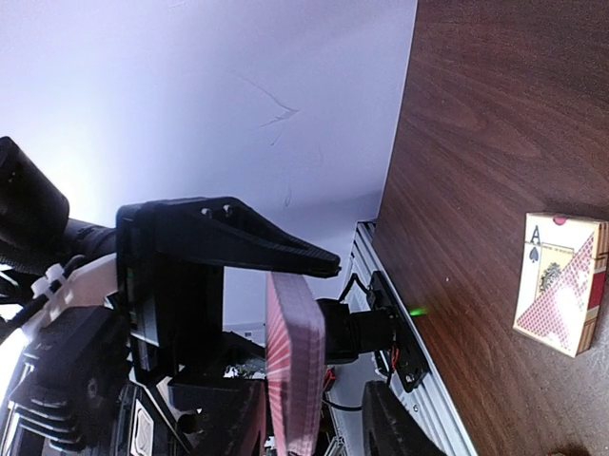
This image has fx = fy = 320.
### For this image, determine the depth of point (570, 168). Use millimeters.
Around 175mm.

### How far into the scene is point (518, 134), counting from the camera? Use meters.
0.224m.

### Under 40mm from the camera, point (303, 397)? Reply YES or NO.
NO

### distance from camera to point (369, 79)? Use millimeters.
Looks like 444mm.

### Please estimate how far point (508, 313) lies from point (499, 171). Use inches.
My estimate is 5.0in.

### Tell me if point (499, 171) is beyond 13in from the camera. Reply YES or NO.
NO

